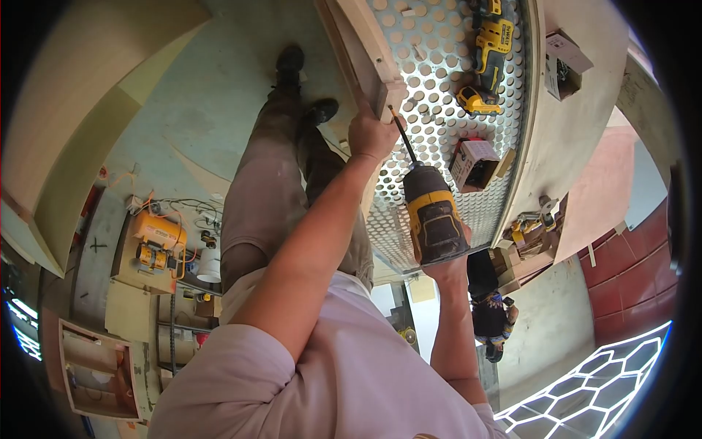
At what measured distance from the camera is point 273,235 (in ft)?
1.264

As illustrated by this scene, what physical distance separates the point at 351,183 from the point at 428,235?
16.5 cm

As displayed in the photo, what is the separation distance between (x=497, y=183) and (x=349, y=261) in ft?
2.022

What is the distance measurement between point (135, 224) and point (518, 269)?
3.155m

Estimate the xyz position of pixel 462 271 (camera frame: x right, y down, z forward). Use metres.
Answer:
(0.173, 0.078, 0.282)

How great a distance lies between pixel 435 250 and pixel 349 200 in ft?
0.531

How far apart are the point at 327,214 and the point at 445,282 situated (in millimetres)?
194

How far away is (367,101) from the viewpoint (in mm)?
375

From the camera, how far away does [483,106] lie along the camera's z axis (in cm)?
33.0

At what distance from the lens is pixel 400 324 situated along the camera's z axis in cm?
418.8

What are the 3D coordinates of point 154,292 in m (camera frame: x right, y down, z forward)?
(-2.124, 0.864, 1.791)

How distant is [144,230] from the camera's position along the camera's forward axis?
3.985ft

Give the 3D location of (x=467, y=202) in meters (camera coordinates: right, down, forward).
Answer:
(0.476, -0.054, 0.757)

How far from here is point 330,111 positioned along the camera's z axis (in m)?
0.954

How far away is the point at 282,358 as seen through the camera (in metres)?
0.157

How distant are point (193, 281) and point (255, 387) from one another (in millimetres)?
2893

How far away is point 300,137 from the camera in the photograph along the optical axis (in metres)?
0.823

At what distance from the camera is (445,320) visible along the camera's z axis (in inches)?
11.76
